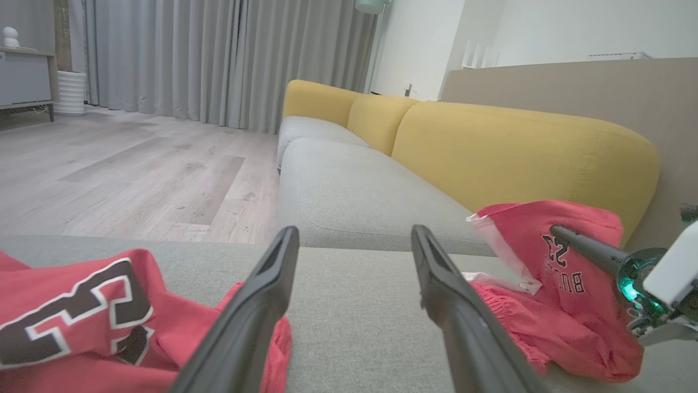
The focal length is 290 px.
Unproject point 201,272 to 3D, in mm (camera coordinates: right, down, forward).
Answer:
(-165, 85, 317)

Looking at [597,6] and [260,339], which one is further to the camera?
[597,6]

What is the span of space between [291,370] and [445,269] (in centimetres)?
19.0

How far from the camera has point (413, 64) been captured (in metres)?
2.297

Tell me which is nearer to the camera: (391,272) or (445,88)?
(391,272)

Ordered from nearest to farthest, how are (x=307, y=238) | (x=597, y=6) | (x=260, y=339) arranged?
(x=260, y=339), (x=307, y=238), (x=597, y=6)

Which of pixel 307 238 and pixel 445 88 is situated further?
pixel 445 88

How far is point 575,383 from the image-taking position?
0.822 feet

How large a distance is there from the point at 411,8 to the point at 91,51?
10.301 feet

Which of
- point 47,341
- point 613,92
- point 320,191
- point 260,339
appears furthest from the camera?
point 613,92

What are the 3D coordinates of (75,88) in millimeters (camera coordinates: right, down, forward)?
(-2254, -889, 2340)

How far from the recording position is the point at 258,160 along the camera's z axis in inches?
87.75

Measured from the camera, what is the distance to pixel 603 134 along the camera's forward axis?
0.652m

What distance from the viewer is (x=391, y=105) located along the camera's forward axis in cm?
180.3

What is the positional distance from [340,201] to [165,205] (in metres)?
0.956

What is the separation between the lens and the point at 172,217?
1162 millimetres

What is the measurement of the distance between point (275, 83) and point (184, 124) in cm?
108.5

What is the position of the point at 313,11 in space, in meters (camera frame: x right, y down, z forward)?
(-0.391, -2.027, 3.227)

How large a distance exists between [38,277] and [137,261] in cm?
5.3

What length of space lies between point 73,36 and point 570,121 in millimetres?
3933

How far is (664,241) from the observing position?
0.691m

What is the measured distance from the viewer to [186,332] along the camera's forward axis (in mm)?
184

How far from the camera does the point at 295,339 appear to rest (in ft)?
0.800
